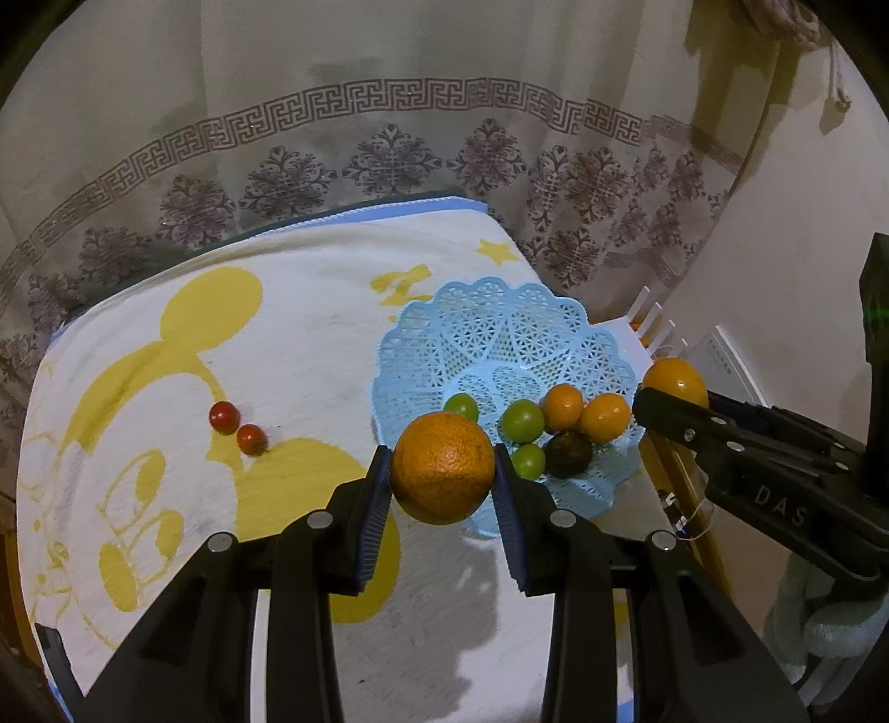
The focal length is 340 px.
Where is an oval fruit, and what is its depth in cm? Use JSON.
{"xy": [563, 402], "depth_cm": 26.0}
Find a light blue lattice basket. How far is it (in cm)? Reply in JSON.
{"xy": [495, 342], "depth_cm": 31.3}
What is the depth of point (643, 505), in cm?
24.7
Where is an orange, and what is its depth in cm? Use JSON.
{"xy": [443, 457], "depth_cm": 10.3}
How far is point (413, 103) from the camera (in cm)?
35.4
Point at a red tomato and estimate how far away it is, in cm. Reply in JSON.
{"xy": [223, 412], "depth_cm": 25.3}
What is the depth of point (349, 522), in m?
0.079
